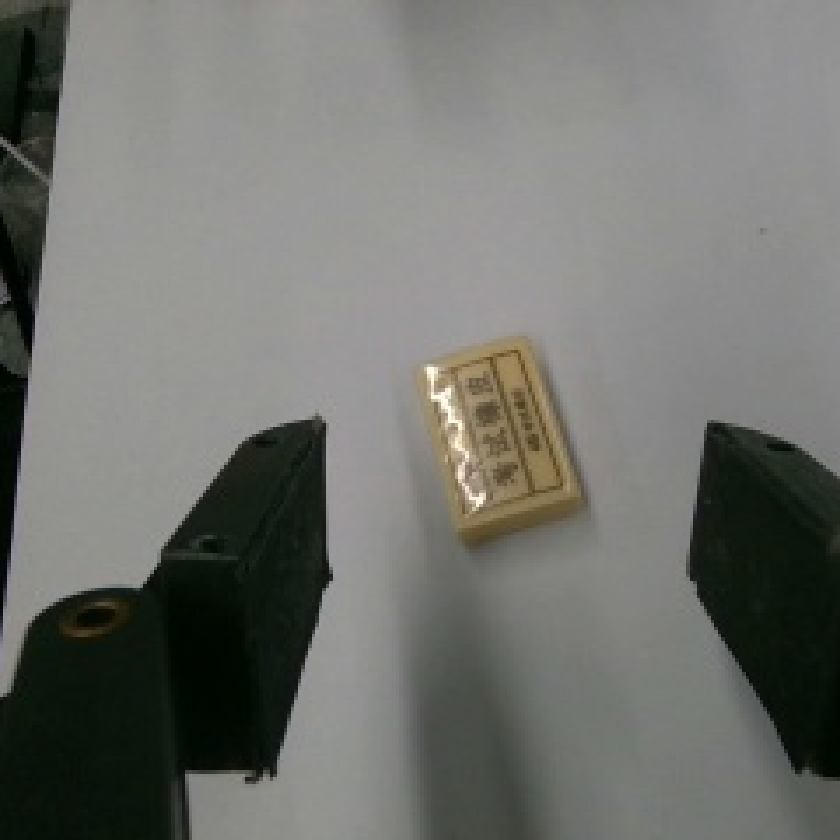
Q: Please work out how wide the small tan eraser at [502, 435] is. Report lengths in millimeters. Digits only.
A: 22
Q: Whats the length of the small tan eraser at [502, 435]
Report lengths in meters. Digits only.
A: 0.03
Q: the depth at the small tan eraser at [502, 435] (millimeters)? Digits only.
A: 134
